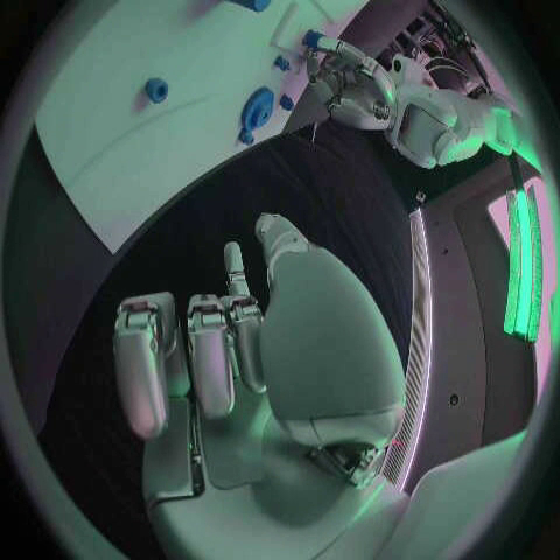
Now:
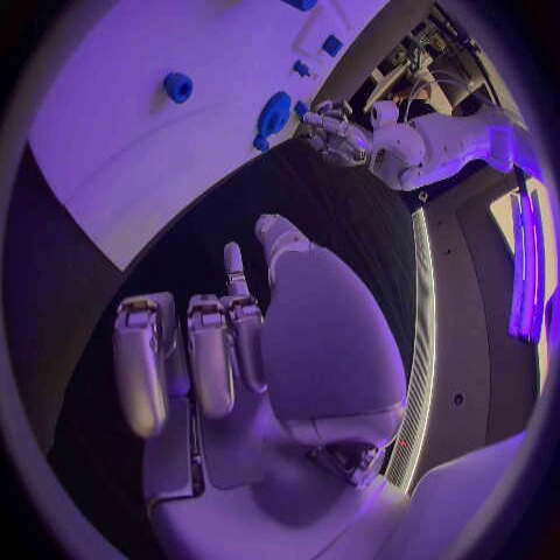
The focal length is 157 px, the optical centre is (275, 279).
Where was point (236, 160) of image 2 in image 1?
[223, 153]
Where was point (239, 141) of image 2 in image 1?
[225, 134]
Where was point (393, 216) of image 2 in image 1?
[391, 217]
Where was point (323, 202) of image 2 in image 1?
[319, 200]
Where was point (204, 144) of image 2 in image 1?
[189, 137]
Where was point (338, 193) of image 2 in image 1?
[335, 192]
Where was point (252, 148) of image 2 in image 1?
[238, 142]
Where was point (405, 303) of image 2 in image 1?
[402, 304]
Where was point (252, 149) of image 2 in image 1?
[238, 143]
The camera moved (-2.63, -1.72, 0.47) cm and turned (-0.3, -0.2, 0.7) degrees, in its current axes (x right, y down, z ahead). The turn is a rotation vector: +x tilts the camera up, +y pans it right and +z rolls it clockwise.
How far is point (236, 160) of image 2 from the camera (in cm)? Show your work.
Match in image 1: (223, 153)
Lens distortion: too large to triangulate
Estimated depth ≈ 21.3 cm
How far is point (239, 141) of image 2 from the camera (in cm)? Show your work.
Match in image 1: (225, 134)
Lens distortion: too large to triangulate
Estimated depth ≈ 18.1 cm
